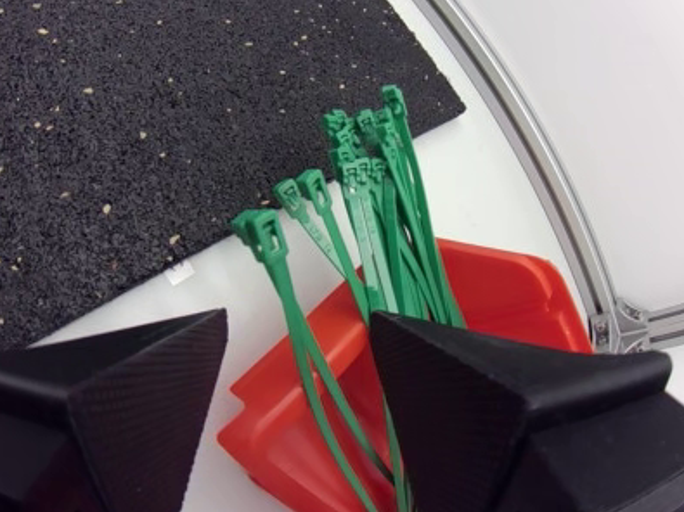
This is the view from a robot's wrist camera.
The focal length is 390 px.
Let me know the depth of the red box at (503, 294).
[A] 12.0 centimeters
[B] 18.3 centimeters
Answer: [B]
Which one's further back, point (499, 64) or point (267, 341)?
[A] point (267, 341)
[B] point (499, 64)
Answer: [B]
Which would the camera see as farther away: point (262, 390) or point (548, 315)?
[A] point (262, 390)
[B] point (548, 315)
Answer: [B]
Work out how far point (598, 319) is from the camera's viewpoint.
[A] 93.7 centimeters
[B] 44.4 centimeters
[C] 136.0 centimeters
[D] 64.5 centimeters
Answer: [B]
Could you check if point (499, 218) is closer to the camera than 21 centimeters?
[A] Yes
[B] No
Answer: [B]
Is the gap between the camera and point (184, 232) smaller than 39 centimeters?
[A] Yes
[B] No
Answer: [A]
